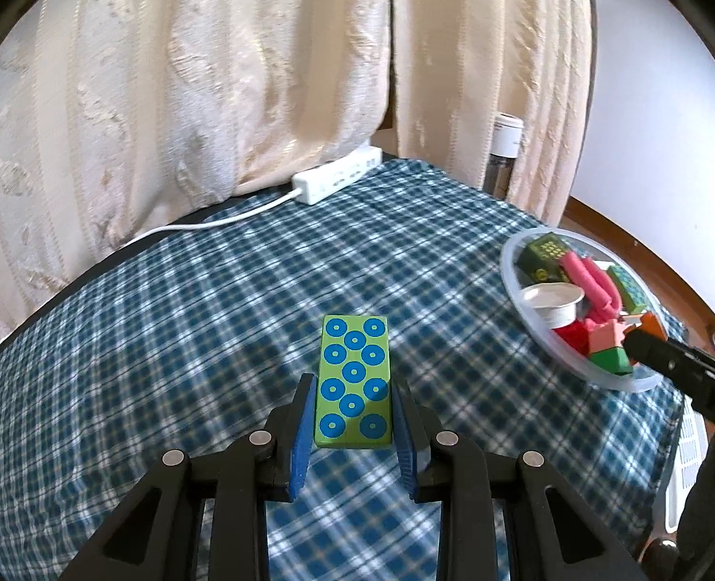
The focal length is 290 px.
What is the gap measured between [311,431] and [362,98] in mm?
398

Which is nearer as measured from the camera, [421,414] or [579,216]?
[421,414]

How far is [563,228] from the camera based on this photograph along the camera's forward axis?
183.5cm

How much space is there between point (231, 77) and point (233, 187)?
0.168m

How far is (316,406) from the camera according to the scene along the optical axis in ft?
0.354

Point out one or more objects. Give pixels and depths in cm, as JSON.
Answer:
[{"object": "checked blue cloth", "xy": [207, 316], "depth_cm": 25.1}, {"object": "white power strip", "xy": [336, 181], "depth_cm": 42.2}]

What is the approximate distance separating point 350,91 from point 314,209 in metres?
0.176

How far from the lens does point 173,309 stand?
25.8 cm

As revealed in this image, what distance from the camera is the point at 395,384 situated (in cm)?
11.1

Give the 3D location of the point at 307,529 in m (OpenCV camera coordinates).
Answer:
(-0.028, 0.138, 0.126)

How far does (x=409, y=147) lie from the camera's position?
571 mm

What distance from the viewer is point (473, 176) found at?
0.571 m

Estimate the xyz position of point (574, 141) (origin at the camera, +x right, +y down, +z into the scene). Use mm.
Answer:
(999, -703, 940)

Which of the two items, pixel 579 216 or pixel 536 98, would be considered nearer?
pixel 536 98

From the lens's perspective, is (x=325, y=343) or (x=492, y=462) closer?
(x=492, y=462)

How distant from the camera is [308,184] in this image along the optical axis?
379 millimetres

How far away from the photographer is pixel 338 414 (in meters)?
0.106

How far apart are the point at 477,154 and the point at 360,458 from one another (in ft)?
1.960
